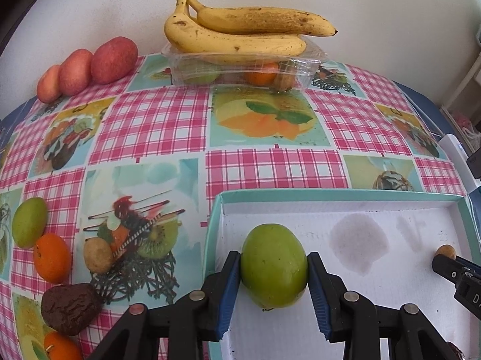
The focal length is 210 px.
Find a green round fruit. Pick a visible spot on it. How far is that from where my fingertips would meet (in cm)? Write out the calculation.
Where the fingertips would meet: pixel (270, 256), depth ~ 13.1 cm
Green round fruit: pixel (274, 259), depth ~ 10.0 cm
Forward = object depth - fingertip depth = 10.0 - 13.1 = -3.1 cm
Right of the fingertips ~ 0.2 cm
Down from the fingertips ~ -0.7 cm
Distance = sqrt(forward**2 + right**2 + down**2) = sqrt((-3.1)**2 + 0.2**2 + (-0.7)**2) = 3.2 cm
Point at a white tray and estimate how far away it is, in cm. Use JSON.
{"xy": [272, 356], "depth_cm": 10.6}
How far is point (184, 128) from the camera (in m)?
0.17
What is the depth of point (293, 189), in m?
0.14
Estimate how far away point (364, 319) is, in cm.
6.0
